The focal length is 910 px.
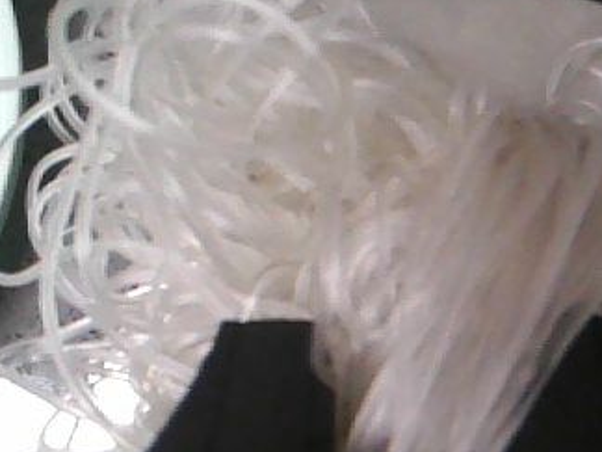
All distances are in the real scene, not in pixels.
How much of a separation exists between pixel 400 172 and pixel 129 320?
66 millimetres

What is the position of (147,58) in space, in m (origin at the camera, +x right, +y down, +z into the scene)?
(-0.025, -0.027, 0.149)

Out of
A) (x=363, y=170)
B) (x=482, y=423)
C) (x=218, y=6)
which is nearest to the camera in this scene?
(x=482, y=423)

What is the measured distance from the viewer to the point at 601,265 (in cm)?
10.7

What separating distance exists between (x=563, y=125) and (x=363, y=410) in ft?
0.14

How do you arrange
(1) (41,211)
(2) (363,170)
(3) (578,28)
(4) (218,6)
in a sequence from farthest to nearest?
(1) (41,211) → (3) (578,28) → (4) (218,6) → (2) (363,170)

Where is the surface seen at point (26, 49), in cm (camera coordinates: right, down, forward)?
(-6.9, -4.5, 23.8)

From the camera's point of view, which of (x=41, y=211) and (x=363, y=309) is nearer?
(x=363, y=309)

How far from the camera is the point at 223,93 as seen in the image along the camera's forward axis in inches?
5.69

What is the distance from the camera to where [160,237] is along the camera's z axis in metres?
0.15

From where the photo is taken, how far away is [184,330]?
153 millimetres

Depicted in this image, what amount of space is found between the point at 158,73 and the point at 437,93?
4.6 centimetres

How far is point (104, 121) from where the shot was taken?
0.509 ft

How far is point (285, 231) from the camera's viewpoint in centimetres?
13.6

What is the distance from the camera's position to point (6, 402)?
0.751 feet

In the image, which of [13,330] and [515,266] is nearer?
[515,266]

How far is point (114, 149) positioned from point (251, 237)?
3.3cm

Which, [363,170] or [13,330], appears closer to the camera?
[363,170]

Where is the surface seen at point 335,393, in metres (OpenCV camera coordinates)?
(0.004, 0.019, 0.105)

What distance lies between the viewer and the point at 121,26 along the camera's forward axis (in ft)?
0.53

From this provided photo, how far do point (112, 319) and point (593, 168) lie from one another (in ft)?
0.31

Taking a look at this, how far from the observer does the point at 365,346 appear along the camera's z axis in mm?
106
